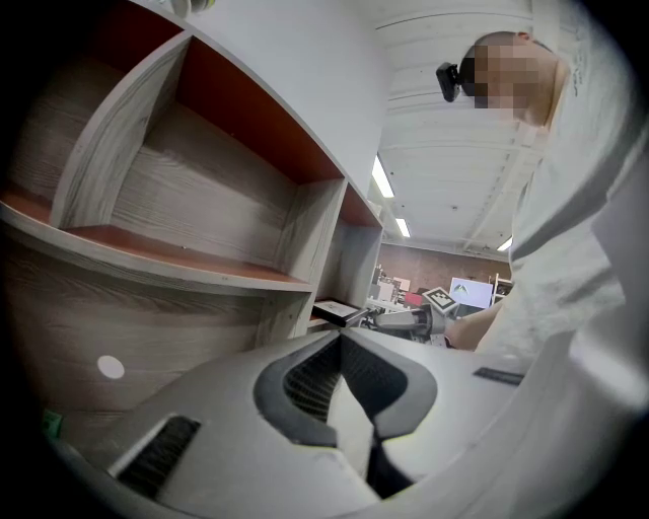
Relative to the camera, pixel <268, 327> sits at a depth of 11.4 inches.
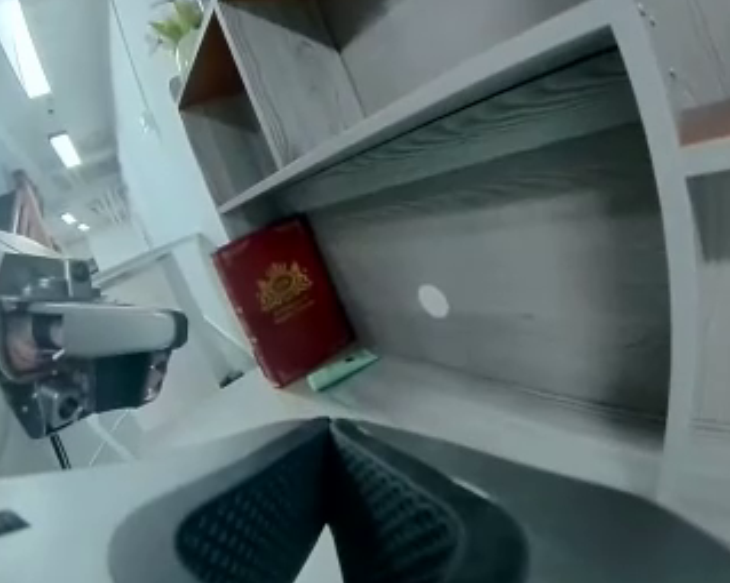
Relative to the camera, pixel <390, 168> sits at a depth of 15.0 inches.
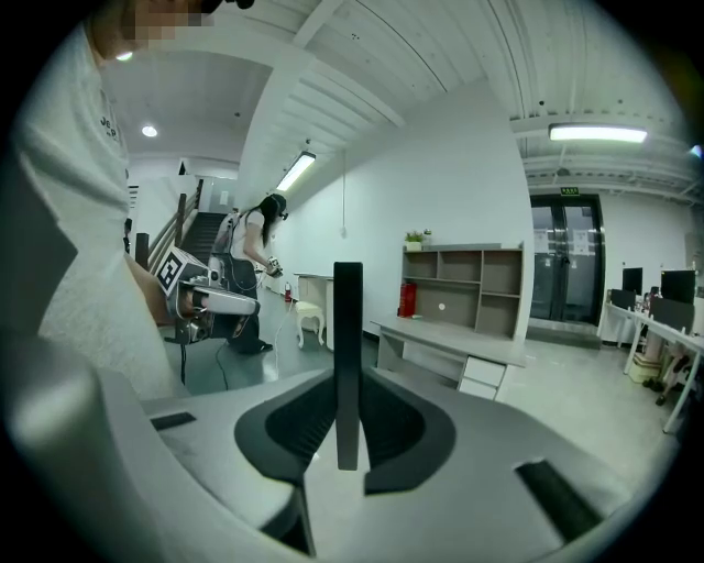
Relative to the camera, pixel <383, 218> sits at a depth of 64.5 inches.
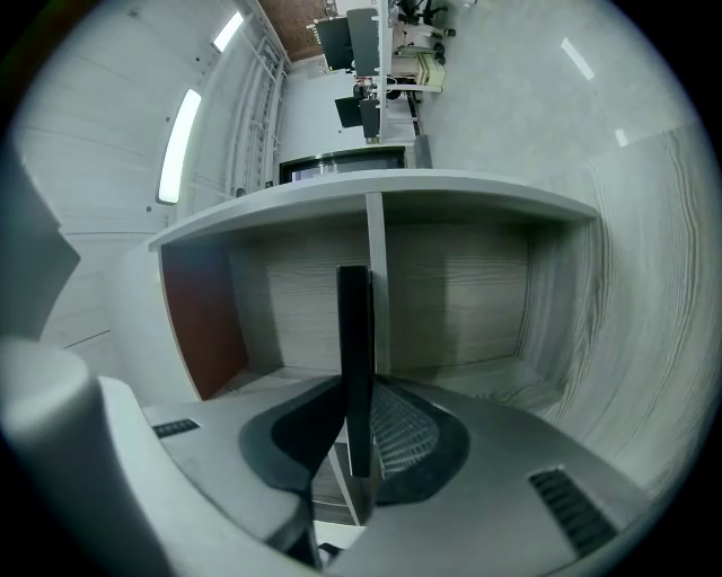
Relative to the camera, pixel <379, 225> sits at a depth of 4.7 inches.
